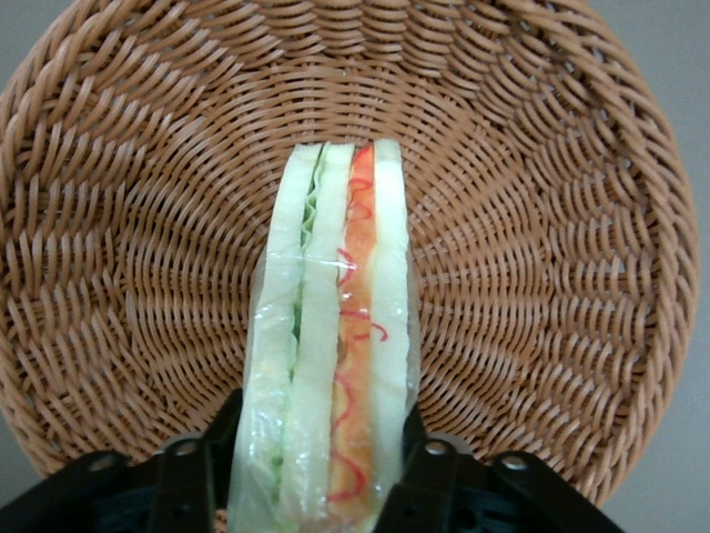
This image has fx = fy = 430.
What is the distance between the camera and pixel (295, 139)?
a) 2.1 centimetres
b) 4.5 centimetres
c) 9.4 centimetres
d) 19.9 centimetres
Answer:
d
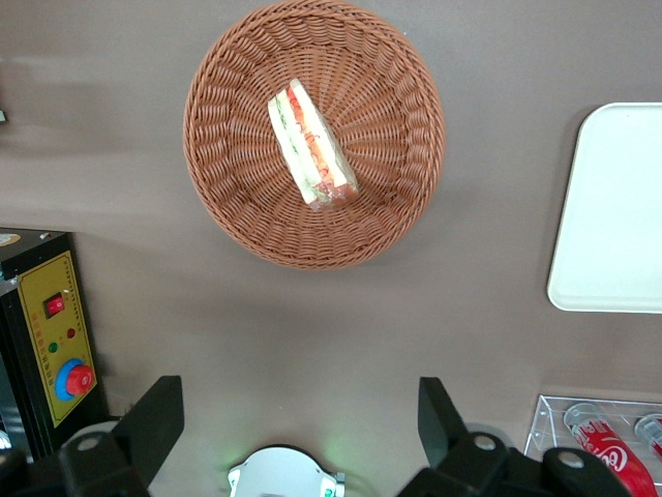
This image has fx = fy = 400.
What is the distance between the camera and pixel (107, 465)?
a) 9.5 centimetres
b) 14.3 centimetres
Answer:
a
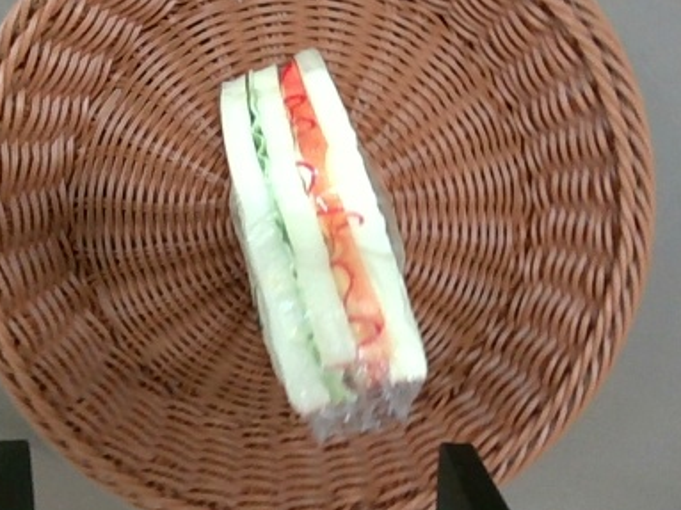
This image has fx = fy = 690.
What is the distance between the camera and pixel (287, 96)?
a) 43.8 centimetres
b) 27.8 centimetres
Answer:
b
